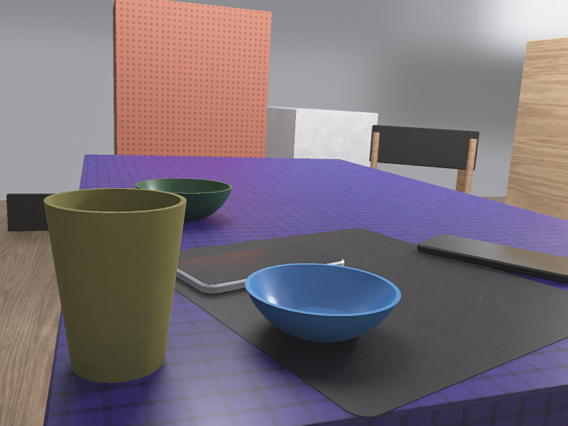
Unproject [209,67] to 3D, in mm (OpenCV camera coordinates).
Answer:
(-269, -523, 1941)

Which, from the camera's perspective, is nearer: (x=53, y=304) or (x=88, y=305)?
(x=88, y=305)

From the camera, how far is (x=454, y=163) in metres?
2.16

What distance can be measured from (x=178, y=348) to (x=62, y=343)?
0.07 m

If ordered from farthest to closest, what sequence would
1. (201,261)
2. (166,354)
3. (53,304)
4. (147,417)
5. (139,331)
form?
1. (53,304)
2. (201,261)
3. (166,354)
4. (139,331)
5. (147,417)

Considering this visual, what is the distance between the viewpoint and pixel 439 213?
826 millimetres

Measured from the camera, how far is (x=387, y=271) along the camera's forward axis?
0.52 meters

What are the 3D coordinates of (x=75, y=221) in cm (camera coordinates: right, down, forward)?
(-10.2, 0.4, 26.4)

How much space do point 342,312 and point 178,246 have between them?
0.490 feet

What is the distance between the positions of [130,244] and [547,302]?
0.35m

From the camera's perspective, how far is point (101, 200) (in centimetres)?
32.6

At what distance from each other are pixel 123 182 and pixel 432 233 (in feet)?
1.79

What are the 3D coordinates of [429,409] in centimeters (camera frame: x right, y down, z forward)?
(7.7, 10.3, 28.5)

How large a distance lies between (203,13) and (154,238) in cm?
178.3

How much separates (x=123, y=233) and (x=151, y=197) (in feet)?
0.22

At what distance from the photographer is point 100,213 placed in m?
0.26

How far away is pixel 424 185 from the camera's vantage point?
1.12 m

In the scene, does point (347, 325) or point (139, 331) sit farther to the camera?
point (347, 325)

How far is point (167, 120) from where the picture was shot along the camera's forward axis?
6.341 ft

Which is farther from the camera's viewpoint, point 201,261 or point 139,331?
point 201,261

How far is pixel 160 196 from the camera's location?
327 mm

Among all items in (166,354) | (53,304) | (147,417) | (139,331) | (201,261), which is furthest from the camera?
(53,304)

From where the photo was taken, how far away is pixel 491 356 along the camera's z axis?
0.35 m
